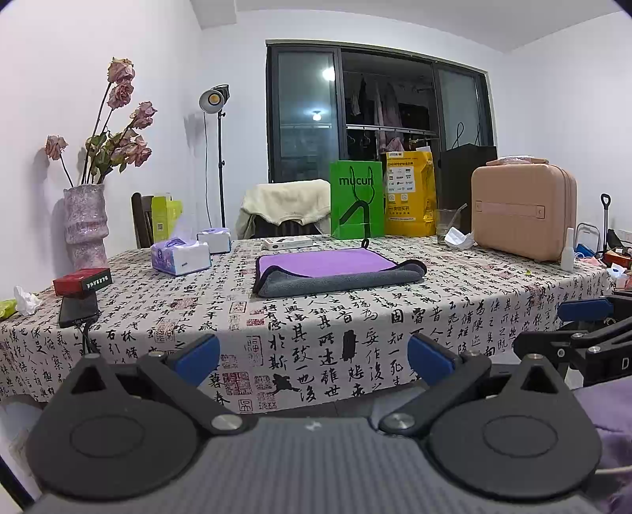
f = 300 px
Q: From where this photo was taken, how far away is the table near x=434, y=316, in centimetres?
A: 38.0 cm, roughly.
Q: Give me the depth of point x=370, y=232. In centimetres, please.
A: It's about 101.6 cm away.
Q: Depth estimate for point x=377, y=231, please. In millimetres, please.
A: I'd say 1021 mm.
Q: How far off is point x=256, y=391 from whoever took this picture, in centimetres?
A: It's roughly 35.5 cm from the lens.
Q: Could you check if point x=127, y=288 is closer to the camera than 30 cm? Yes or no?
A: No.
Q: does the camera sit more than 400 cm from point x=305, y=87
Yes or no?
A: No.
